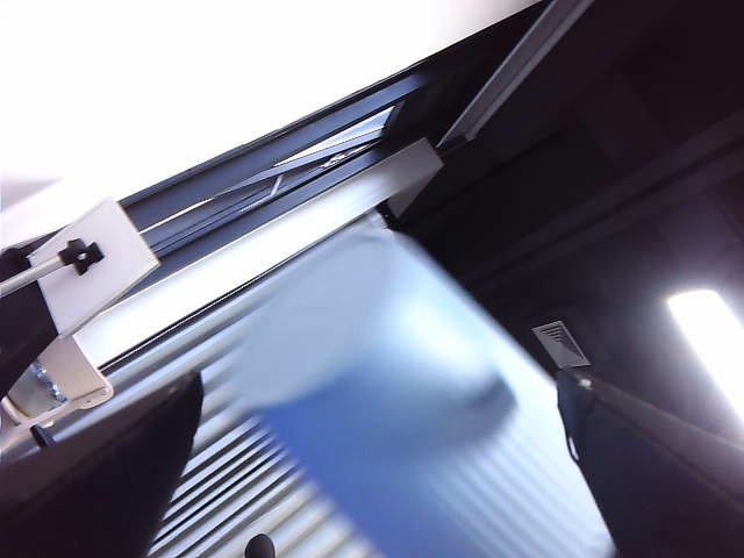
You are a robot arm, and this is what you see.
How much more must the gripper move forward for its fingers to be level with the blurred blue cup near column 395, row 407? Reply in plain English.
In the pointing direction, the distance still to close between the jaws and the blurred blue cup near column 395, row 407 is 12 millimetres.
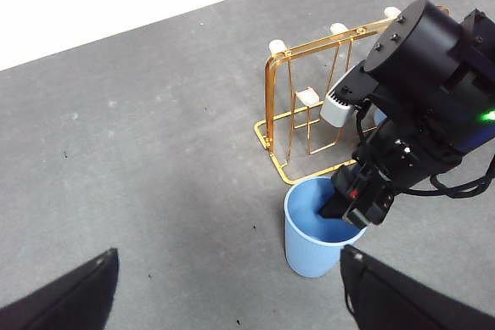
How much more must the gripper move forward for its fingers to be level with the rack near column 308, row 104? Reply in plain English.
In the pointing direction, the distance still to close between the jaws and the rack near column 308, row 104 is 328 millimetres.
